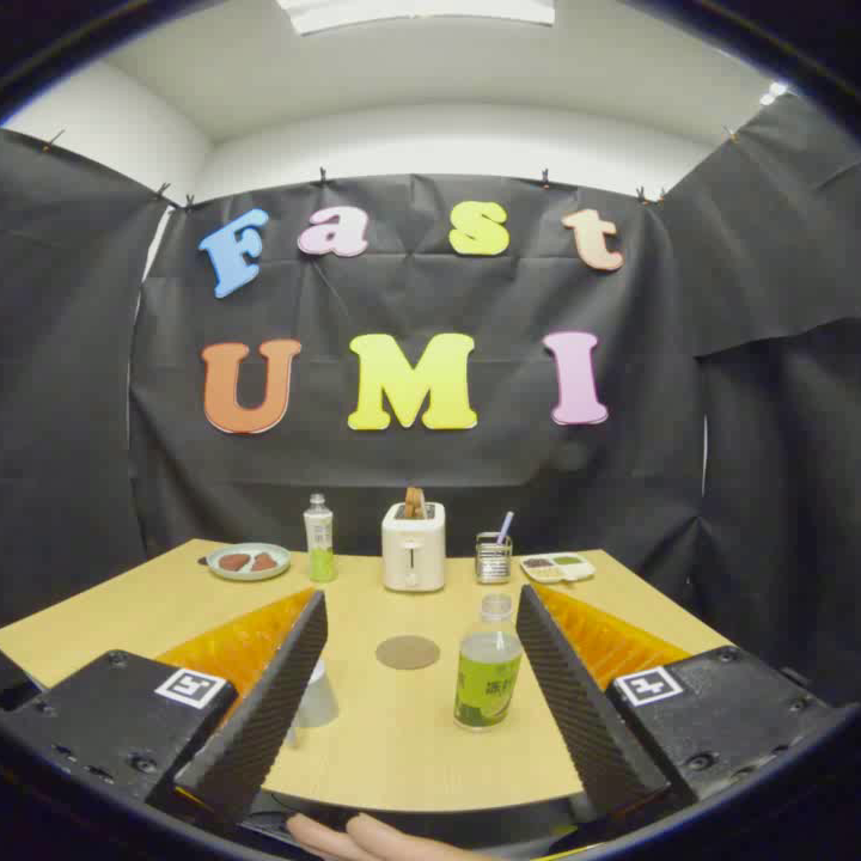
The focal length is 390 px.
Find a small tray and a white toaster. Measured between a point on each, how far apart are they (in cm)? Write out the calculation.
Small tray: pixel (557, 567), depth ~ 76.5 cm
White toaster: pixel (414, 544), depth ~ 69.3 cm
Difference in the image plane ~ 32.4 cm
Depth difference = 76.5 - 69.3 = 7.2 cm
Distance = sqrt(difference in the image plane**2 + depth difference**2) = sqrt(32.4**2 + 7.2**2) = 33.2 cm
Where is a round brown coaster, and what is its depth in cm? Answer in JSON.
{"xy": [408, 652], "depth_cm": 46.9}
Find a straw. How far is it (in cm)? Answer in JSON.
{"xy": [506, 524], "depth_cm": 81.9}
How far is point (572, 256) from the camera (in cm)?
101.0
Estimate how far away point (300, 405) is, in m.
0.997
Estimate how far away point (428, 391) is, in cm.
101.2
